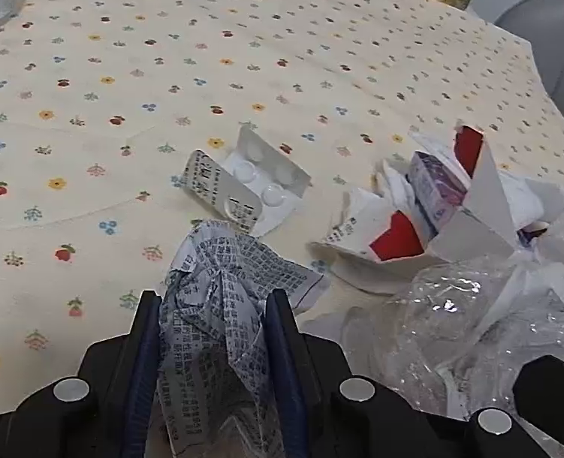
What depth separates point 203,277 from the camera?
115mm

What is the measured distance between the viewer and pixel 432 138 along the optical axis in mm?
291

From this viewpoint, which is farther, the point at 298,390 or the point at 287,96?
the point at 287,96

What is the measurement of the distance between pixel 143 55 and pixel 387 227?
18.2cm

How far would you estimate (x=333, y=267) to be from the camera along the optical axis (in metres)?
0.20

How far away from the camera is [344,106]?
28.5cm

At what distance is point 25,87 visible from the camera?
21.9 centimetres

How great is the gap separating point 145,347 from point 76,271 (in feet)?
0.26

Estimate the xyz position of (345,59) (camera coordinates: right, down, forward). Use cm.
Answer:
(5.1, -12.7, 33.5)

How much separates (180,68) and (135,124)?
0.213ft

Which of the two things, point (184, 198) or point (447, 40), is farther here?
point (447, 40)

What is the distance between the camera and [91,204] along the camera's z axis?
0.18m

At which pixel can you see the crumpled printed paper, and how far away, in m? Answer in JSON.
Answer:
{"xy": [223, 308], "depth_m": 0.111}

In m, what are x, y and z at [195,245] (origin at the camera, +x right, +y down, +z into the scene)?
(-0.022, 0.004, 0.117)

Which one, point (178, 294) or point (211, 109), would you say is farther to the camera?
point (211, 109)

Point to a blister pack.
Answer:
(249, 188)

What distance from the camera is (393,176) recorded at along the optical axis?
0.24 meters

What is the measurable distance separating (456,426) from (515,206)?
0.460ft

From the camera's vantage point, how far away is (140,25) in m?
0.29
